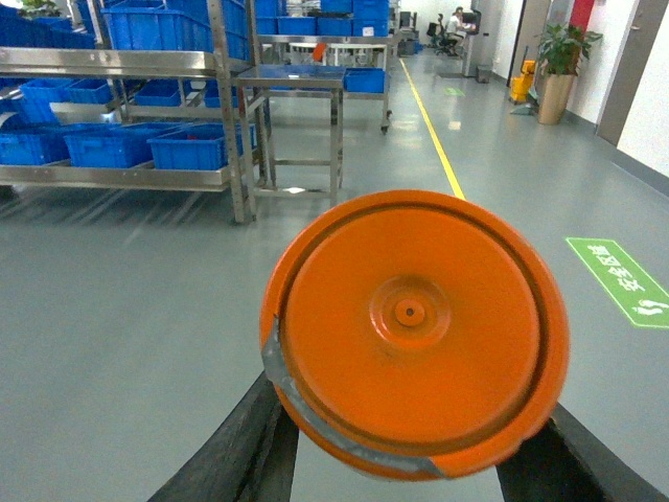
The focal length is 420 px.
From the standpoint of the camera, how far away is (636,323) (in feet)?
5.546

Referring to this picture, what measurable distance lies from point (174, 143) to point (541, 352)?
227.2 cm

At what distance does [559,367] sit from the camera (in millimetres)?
65

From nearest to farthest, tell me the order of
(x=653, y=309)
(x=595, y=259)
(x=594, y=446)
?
(x=594, y=446) < (x=653, y=309) < (x=595, y=259)

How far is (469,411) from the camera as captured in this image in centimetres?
6.6

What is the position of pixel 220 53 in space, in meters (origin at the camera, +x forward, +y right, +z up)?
(1.926, -0.562, 0.954)

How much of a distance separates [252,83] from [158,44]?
433 mm

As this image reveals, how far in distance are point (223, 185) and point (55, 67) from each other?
87.4cm

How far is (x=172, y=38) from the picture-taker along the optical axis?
1.806 m

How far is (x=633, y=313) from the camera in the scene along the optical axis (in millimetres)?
1746

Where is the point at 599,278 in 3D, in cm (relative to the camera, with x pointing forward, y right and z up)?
(198.1, 121.9, -8.6)

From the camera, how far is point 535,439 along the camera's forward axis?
0.210 ft

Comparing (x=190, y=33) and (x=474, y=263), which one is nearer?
(x=474, y=263)

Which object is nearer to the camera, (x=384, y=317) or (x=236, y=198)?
(x=384, y=317)

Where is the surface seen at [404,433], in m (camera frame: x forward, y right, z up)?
(0.065, 0.010, -0.027)

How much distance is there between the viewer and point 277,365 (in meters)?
0.067

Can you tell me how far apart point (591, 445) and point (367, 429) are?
3.5cm

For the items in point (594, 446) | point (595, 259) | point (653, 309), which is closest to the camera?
point (594, 446)

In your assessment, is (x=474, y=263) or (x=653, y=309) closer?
(x=474, y=263)

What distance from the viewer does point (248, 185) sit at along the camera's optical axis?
235.5cm

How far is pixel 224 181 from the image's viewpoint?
7.136ft
